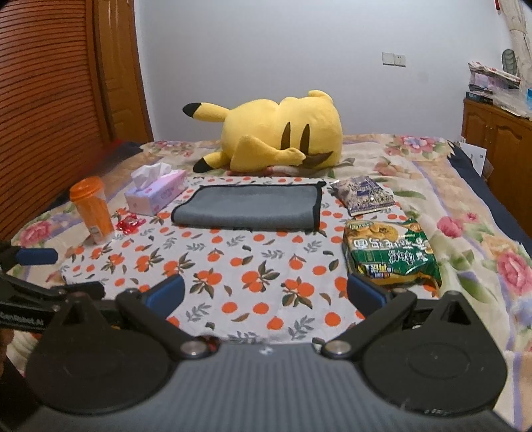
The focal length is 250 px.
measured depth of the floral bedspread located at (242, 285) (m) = 0.345
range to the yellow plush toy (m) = 0.699
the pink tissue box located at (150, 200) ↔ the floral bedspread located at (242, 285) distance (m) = 0.323
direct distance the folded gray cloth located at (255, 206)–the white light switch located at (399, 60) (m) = 1.611
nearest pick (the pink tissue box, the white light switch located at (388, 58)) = pink tissue box
